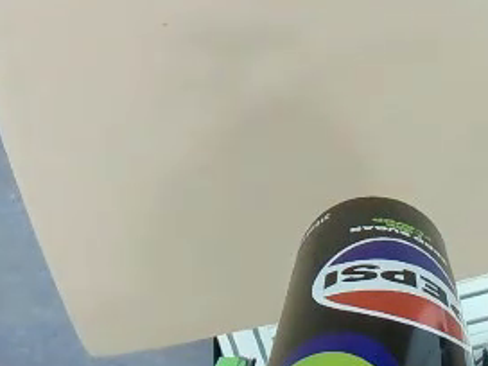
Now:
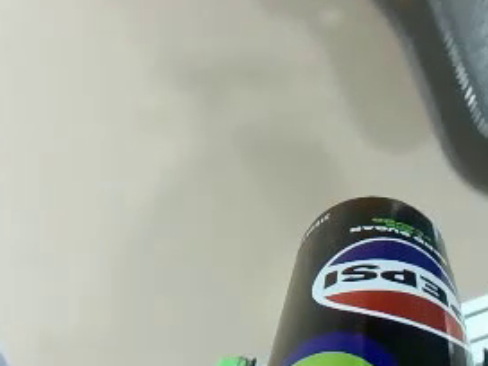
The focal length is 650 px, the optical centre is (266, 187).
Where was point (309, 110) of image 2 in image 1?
[414, 35]
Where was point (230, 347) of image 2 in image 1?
hidden
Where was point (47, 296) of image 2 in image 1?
[108, 220]
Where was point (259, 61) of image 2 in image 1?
out of view
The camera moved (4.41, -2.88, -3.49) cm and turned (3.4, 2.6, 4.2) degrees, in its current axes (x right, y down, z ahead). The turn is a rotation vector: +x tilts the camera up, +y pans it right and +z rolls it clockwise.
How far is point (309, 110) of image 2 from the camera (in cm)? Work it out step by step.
Match in image 1: (414, 35)
Lens distortion: too large to triangulate
Estimated depth ≈ 48.7 cm
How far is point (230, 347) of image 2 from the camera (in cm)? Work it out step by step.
Match in image 1: hidden, so can't triangulate
Estimated depth ≈ 53.5 cm
